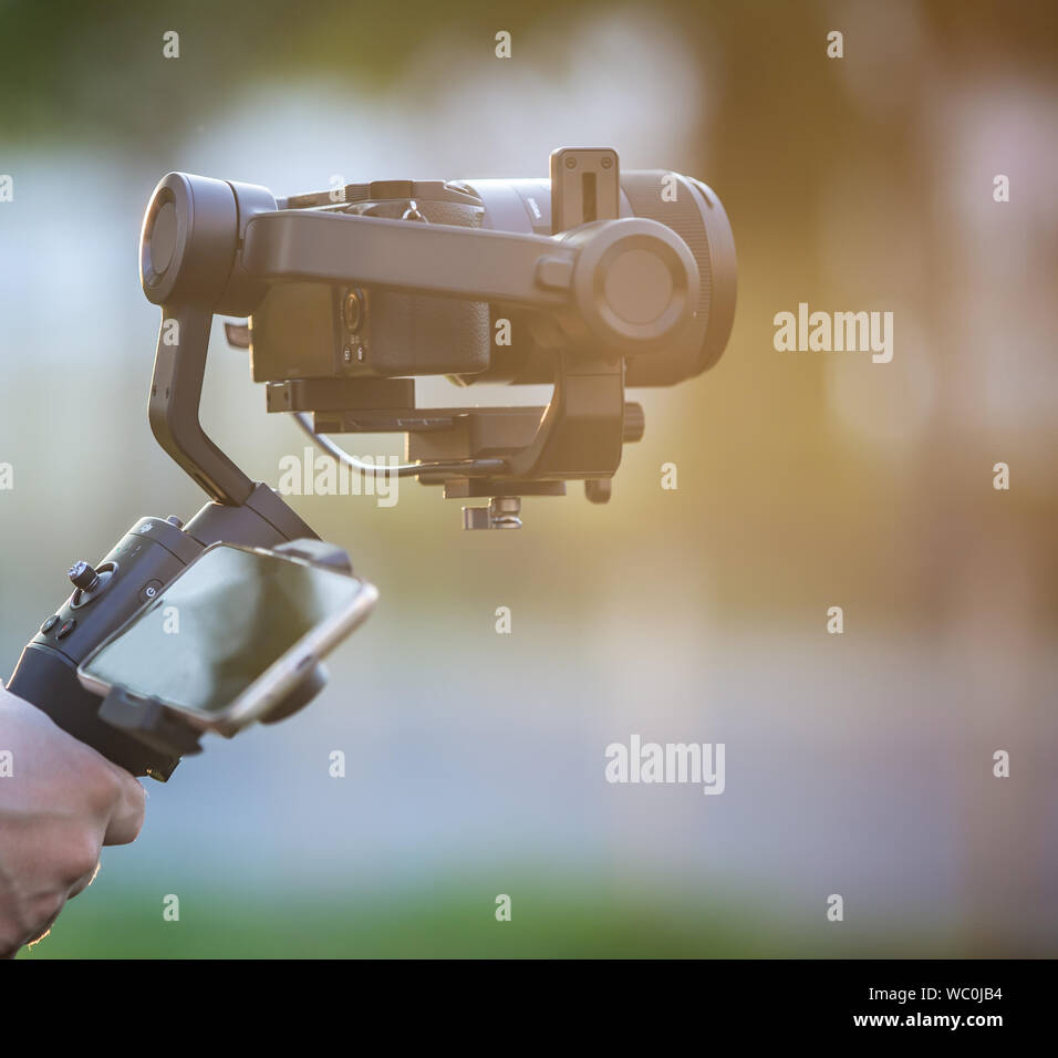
From one end to the other, the camera body is roughly 17.0 centimeters.
Measured point to point, the gimbal arm at (493, 268) and the camera body at (474, 324) are 4.9 centimeters apart.
Along the camera's viewing axis, the attached smartphone is 57.0 centimeters out.
